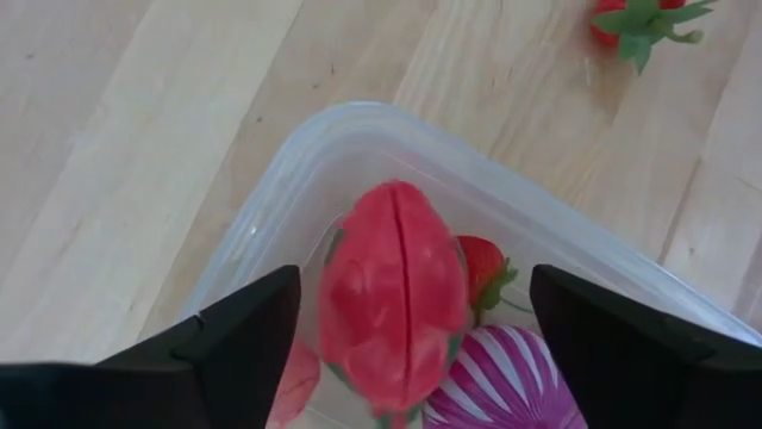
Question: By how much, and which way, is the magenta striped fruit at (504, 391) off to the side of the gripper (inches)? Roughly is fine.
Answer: Laterally, the magenta striped fruit at (504, 391) lies away from the gripper tips by 1 in right.

